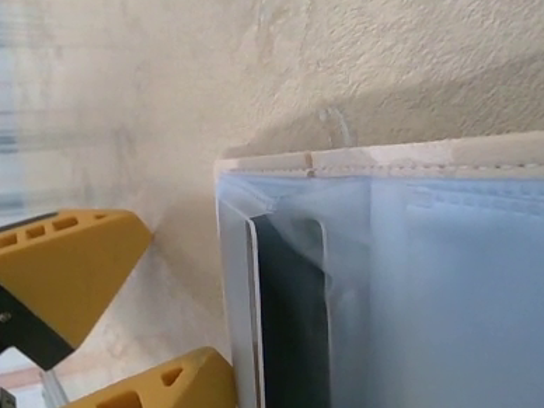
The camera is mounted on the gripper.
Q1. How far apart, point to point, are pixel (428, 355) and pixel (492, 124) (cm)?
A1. 3.8

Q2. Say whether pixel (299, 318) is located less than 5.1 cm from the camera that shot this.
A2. no

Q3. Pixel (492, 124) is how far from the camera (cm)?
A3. 8.4

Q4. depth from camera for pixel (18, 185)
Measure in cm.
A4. 64.8

